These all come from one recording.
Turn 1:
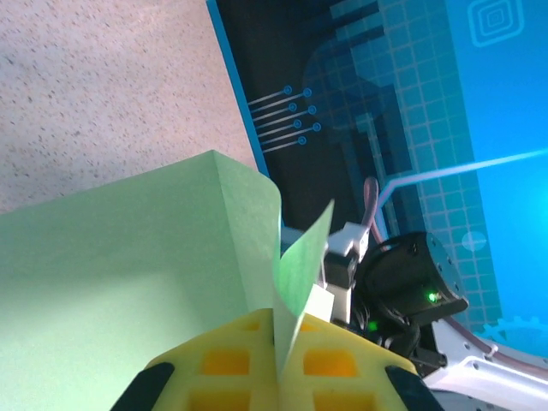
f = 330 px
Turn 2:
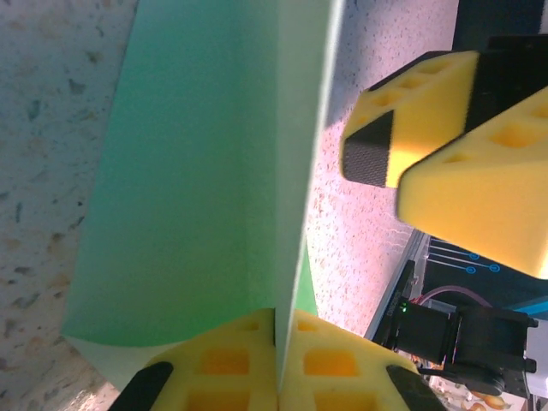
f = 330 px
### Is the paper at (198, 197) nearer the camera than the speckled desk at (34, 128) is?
no

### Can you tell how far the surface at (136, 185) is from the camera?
about 0.079m

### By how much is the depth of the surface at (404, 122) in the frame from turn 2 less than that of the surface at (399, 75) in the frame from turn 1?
0.520m

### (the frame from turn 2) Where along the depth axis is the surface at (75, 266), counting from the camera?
about 0.071m

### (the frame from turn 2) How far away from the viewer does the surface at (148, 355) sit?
about 0.090m

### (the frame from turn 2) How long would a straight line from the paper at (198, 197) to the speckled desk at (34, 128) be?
about 0.041m

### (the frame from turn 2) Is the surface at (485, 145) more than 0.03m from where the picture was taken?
yes

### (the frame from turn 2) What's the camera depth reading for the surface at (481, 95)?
about 0.127m

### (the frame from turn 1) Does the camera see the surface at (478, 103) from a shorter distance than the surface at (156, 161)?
no

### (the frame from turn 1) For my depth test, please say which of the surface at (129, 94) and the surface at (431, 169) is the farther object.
the surface at (431, 169)

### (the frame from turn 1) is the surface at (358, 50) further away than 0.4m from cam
yes

